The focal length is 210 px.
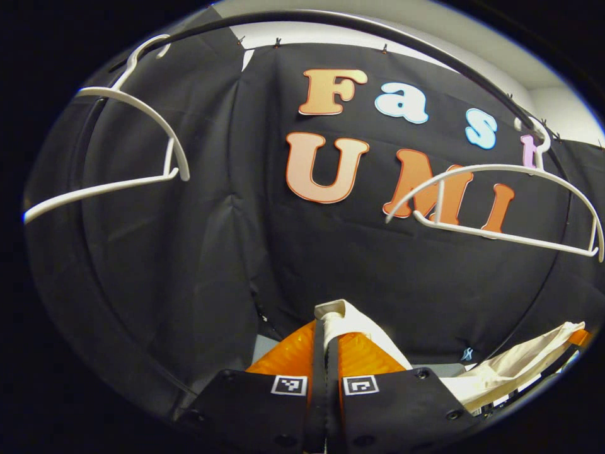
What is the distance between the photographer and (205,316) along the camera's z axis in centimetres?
71.7

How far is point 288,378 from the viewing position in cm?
6.6

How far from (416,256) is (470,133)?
68.2 cm

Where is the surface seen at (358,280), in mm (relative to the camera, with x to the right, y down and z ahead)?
(228, 252, 786)

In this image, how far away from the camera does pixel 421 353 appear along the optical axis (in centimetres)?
74.3

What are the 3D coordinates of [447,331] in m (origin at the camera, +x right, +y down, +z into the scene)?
(0.692, 0.587, 0.666)

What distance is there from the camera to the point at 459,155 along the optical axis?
594 mm

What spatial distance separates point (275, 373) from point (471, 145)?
1005mm

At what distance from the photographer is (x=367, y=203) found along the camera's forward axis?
72.1cm

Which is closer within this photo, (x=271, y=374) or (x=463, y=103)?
(x=271, y=374)

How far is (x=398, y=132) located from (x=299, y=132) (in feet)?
1.281

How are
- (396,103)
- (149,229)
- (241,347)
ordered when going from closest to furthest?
(149,229), (396,103), (241,347)

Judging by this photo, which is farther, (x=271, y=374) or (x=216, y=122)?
(x=216, y=122)

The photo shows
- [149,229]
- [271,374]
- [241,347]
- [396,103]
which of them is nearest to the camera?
[271,374]

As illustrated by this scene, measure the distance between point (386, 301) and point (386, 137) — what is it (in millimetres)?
777

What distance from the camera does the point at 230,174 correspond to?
78.3 centimetres

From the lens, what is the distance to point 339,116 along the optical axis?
2.195 feet

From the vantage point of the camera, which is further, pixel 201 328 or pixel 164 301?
pixel 201 328

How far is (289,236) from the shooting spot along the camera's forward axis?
2.732 ft

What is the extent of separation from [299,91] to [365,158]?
44.2cm

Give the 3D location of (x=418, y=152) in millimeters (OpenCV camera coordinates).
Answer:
(438, -328, 632)

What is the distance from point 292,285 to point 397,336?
0.617 meters

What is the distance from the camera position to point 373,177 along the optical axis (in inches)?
27.35
